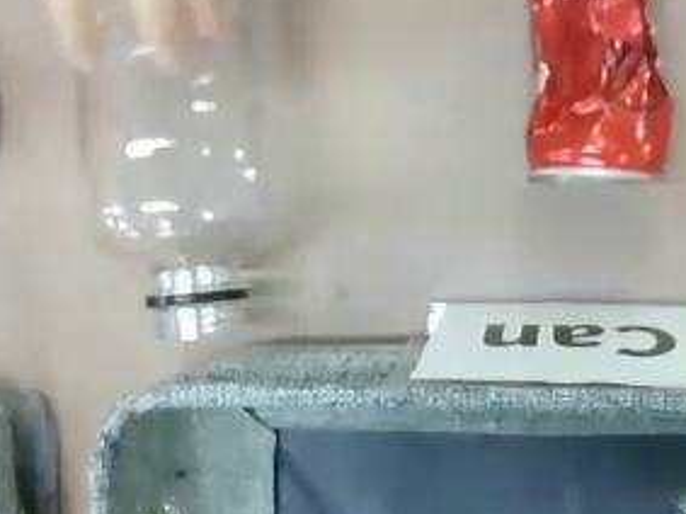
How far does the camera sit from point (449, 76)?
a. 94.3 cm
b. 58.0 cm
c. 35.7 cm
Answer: c
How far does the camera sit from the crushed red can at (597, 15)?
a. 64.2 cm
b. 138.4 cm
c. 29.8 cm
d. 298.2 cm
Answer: c
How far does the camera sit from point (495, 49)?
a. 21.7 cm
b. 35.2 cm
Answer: b
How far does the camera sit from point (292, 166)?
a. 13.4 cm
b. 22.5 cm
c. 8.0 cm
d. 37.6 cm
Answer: d
